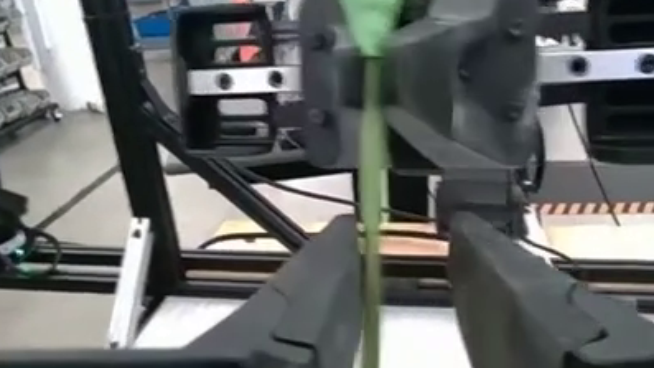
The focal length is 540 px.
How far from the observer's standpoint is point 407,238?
0.703 metres

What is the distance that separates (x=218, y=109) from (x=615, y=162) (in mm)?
142

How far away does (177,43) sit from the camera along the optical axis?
0.199 metres

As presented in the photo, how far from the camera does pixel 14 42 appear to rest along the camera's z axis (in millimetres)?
4256

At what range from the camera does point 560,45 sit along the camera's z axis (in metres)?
0.167

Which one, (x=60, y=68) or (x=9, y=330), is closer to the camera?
(x=9, y=330)

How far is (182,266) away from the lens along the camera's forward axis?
2.146 feet

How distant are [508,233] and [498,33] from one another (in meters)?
0.422

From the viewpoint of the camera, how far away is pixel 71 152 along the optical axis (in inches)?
150.85

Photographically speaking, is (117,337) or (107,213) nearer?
(117,337)

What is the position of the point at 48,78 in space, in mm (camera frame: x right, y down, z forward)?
(-2268, -866, 4391)

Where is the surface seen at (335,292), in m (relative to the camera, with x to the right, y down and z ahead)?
(0.001, 0.014, 0.072)

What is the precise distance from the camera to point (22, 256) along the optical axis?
2.381 feet

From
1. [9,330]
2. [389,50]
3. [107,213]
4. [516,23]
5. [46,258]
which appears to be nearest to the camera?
[389,50]

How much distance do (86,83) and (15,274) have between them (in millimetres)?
4127

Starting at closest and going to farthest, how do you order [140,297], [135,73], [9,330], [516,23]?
[516,23] → [135,73] → [140,297] → [9,330]

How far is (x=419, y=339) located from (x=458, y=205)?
0.468 ft

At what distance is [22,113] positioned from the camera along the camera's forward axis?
4.239m

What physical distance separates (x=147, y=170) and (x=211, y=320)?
0.591 ft

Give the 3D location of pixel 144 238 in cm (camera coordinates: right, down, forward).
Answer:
(-20.4, 6.0, 61.1)

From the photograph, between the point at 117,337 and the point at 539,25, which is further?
the point at 117,337

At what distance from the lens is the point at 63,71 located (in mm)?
4365

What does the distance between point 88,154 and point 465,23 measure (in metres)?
4.005
